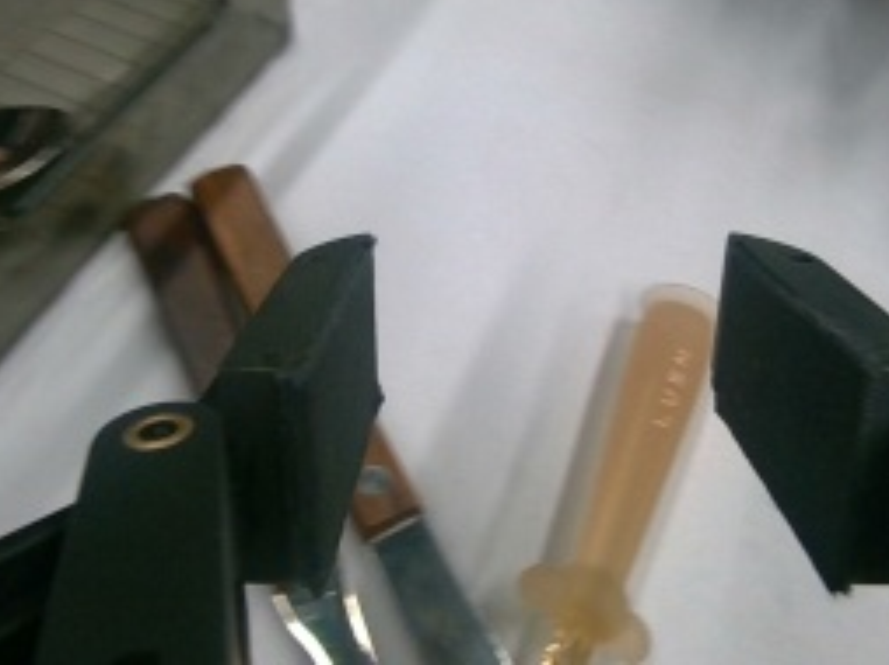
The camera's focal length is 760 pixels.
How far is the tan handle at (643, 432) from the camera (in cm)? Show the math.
Actual size ≈ 1.7 cm
Edge pixels: (609, 422), (680, 443)
Size in pixels = √((680 - 609)² + (443 - 422)²) = 74 px
Distance = focal length · actual size / size in pixels = 760 · 1.7 / 74 = 17.5 cm
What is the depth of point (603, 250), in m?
0.205
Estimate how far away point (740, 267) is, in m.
0.094
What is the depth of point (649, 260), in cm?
20.4
